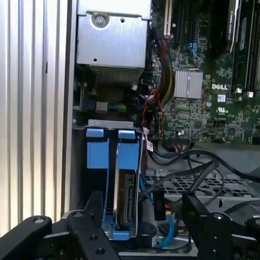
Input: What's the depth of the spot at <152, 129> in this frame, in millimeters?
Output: 320
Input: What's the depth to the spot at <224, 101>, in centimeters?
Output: 35.5
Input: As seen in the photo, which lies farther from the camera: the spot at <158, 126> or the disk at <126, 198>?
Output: spot at <158, 126>
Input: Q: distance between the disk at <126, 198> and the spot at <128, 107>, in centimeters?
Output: 12.2
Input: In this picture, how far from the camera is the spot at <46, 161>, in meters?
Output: 0.365
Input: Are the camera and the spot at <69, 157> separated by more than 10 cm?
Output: Yep
